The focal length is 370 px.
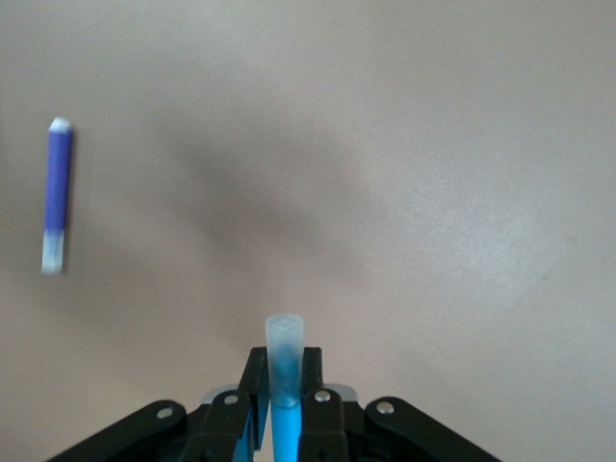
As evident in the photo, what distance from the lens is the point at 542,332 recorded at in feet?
0.97

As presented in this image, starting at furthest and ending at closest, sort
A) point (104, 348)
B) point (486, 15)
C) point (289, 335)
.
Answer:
point (104, 348), point (486, 15), point (289, 335)

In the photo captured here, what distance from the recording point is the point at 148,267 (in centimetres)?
33.0

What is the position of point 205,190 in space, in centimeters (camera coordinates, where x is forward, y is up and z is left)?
(31.3, 3.6, 8.8)

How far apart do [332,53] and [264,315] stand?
0.22 meters

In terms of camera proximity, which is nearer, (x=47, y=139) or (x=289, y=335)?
(x=289, y=335)

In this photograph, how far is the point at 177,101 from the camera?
0.999 ft

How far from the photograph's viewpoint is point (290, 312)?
0.32 metres

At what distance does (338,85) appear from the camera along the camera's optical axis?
28.7 centimetres

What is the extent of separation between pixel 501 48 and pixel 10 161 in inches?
16.51

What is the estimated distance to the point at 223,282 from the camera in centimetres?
32.3

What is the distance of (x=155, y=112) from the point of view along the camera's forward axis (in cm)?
30.8

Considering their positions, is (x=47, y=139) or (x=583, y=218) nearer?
(x=583, y=218)

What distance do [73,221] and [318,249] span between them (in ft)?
0.73

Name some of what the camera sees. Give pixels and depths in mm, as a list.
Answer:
- greyish cap (283, 372): 143 mm
- purple pen (57, 192): 321 mm

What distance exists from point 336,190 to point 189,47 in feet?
0.54

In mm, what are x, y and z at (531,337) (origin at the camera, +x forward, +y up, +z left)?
(298, -85, -179)

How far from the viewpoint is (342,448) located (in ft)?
0.29
